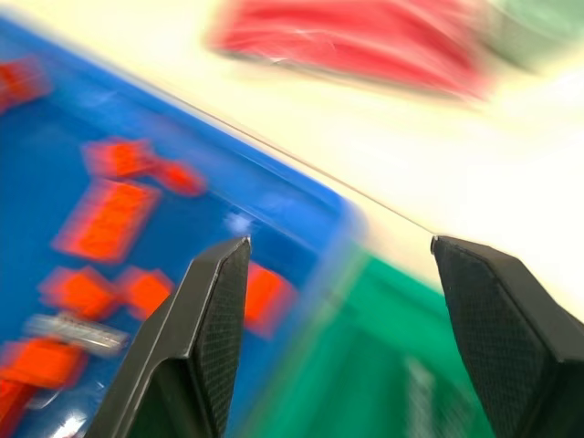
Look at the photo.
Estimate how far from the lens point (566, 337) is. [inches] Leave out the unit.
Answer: 2.3
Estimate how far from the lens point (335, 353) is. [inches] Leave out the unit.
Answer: 8.6
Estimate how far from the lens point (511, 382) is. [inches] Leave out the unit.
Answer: 2.6
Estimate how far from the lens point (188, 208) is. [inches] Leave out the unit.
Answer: 10.7
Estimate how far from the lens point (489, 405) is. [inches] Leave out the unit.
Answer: 2.9
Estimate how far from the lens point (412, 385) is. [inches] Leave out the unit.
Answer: 8.4
